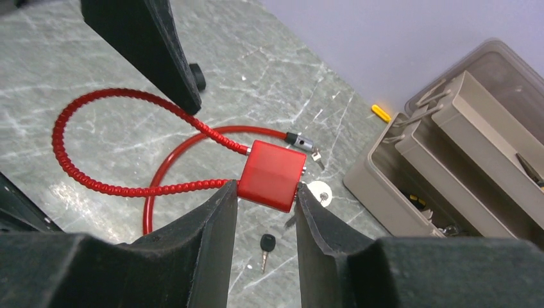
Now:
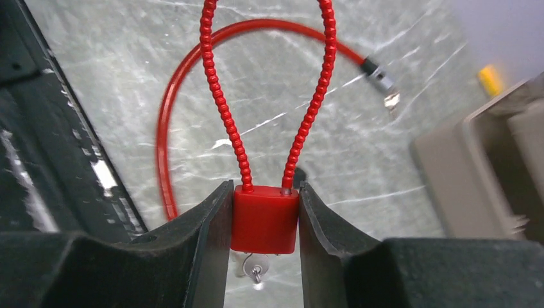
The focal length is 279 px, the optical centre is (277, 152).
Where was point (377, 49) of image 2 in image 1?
[293, 120]
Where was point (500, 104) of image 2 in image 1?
[389, 133]
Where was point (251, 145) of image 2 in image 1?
hidden
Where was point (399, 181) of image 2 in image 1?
[345, 213]
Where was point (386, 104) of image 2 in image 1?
[314, 159]
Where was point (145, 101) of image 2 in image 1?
[134, 230]
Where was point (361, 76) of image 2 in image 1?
[288, 146]
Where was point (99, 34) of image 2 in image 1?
[83, 192]
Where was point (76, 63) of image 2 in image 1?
[72, 222]
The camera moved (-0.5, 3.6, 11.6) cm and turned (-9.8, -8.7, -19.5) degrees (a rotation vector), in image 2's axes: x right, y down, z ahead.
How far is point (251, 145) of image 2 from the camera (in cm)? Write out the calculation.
In image 1: hidden, so can't triangulate
Estimated depth ≈ 35.8 cm
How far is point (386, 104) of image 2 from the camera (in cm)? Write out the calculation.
In image 1: (314, 159)
Lens distortion: small
Corrected for the turn = (314, 159) rotated by (9.8, 8.7, 19.5) degrees = (362, 131)
Shift in y = 131 − 104 = 27 px
Pixels from centre = 131 − 152 = -21 px
Depth = (focal length × move down − pixels from centre × move ahead) ÷ shift = (279 × 3.6 − (-21) × 11.6) ÷ 27 = (1004.4 − (-243.6)) ÷ 27 = 1248 ÷ 27 = 46.2 cm
